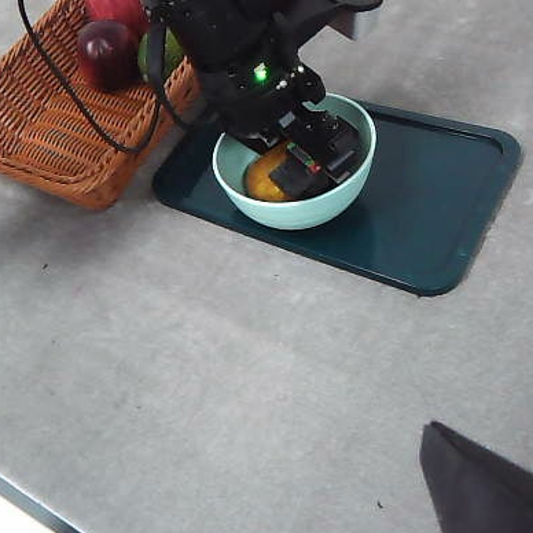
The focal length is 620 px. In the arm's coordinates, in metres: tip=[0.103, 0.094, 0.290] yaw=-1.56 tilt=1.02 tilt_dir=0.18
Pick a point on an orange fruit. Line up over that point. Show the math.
Orange fruit: pixel (263, 180)
Where the gripper would land: below the image
Error right in the image ≈ -0.006 m
Error up in the image ≈ 0.301 m
Image right, in the arm's axes = (cos(yaw), sin(yaw)) = (cos(-1.56), sin(-1.56)) = (0.011, -1.000)
Image up, in the arm's axes = (-sin(yaw), cos(yaw)) = (1.000, 0.011)
Move = error right × image right + error up × image up = -0.006 × (0.011, -1.000) + 0.301 × (1.000, 0.011) = (0.301, 0.009) m
Goal = tip + move = (0.103, 0.094) + (0.301, 0.009) = (0.404, 0.103) m
Distance to move = √(0.301² + 0.009²) = 0.301 m
Lined up before the move (within 0.02 m)? 0.301 ≥ 0.02, so no
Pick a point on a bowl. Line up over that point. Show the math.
Bowl: pixel (293, 214)
Where the gripper would land: below the image
Error right in the image ≈ 0.014 m
Error up in the image ≈ 0.260 m
Image right, in the arm's axes = (cos(yaw), sin(yaw)) = (cos(-1.56), sin(-1.56)) = (0.011, -1.000)
Image up, in the arm's axes = (-sin(yaw), cos(yaw)) = (1.000, 0.011)
Move = error right × image right + error up × image up = 0.014 × (0.011, -1.000) + 0.260 × (1.000, 0.011) = (0.260, -0.011) m
Goal = tip + move = (0.103, 0.094) + (0.260, -0.011) = (0.363, 0.083) m
Distance to move = √(0.260² + (-0.011)²) = 0.260 m
Lined up before the move (within 0.02 m)? 0.260 ≥ 0.02, so no
